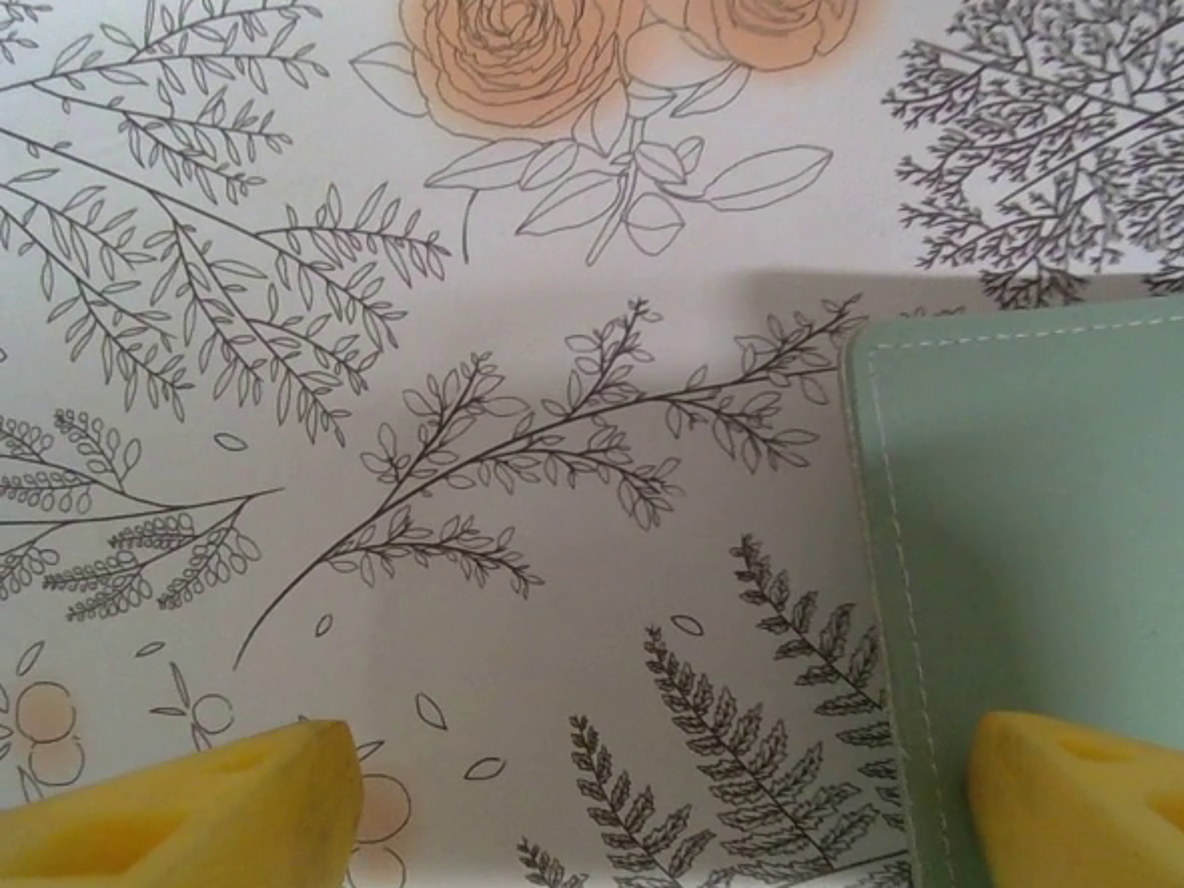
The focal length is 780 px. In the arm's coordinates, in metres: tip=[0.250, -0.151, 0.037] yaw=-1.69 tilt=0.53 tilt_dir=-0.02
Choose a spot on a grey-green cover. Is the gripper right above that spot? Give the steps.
Grey-green cover: at (1070, 554)
Spot straight below the gripper: (671, 703)
Gap right in the picture ≈ 0.054 m
Gap up in the picture ≈ 0.023 m
Picture right, in the arm's axes = (cos(yaw), sin(yaw)) = (cos(-1.69), sin(-1.69)) = (-0.119, -0.993)
Picture up, in the arm's axes = (-sin(yaw), cos(yaw)) = (0.993, -0.119)
Move = gap right * picture right + gap up * picture up = 0.054 * (-0.119, -0.993) + 0.023 * (0.993, -0.119) = (0.016, -0.056) m
Goal = tip + move = (0.250, -0.151) + (0.016, -0.056) = (0.266, -0.207) m
Length of the move = sqrt(0.016^2 + (-0.056)^2) = 0.058 m
Lined up (within 0.02 m)? 0.058 >= 0.02, so no
